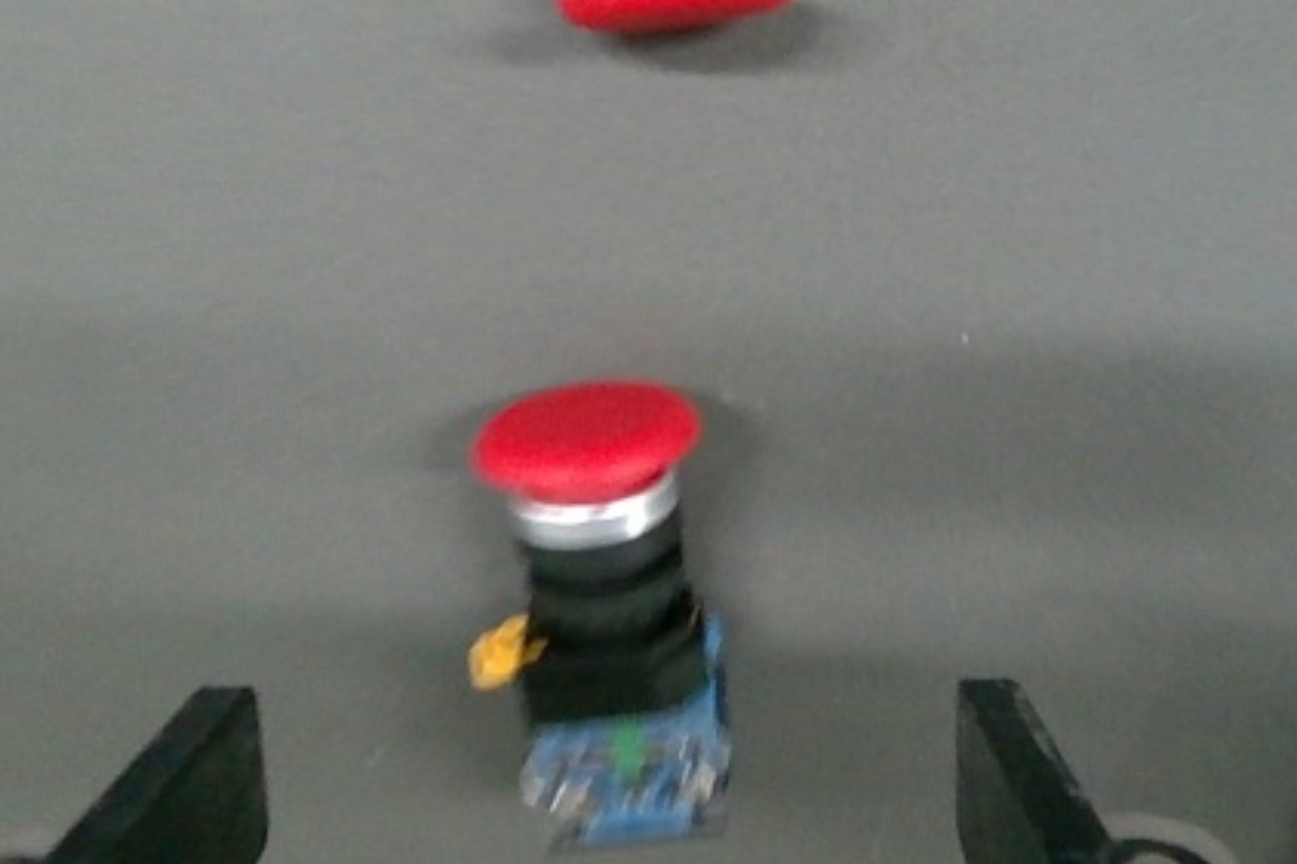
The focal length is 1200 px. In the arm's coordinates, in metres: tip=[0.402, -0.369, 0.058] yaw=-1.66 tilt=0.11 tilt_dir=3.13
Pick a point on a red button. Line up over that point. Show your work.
Red button: at (579, 444)
Going straight down, the gripper lands at: (626, 626)
Offset right in the image ≈ -0.007 m
Offset up in the image ≈ 0.033 m
Image right, in the arm's axes = (cos(yaw), sin(yaw)) = (cos(-1.66), sin(-1.66)) = (-0.089, -0.996)
Image up, in the arm's axes = (-sin(yaw), cos(yaw)) = (0.996, -0.089)
Move = offset right × image right + offset up × image up = -0.007 × (-0.089, -0.996) + 0.033 × (0.996, -0.089) = (0.033, 0.004) m
New position = tip + move = (0.402, -0.369) + (0.033, 0.004) = (0.435, -0.365) m
Distance to move = √(0.033² + 0.004²) = 0.033 m
Lined up to begin with (within 0.02 m)? 0.033 ≥ 0.02, so no
